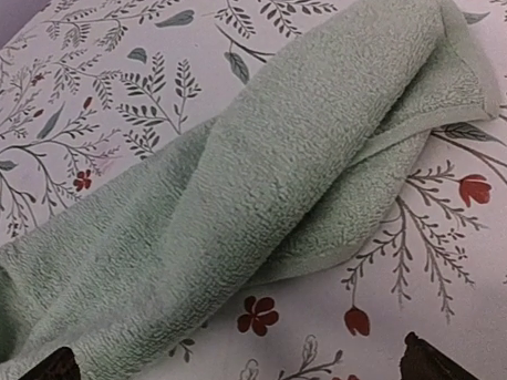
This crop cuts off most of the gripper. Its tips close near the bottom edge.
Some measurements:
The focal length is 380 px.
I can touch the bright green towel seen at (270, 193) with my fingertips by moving 1.1cm right, 2.6cm up and 5.4cm forward.
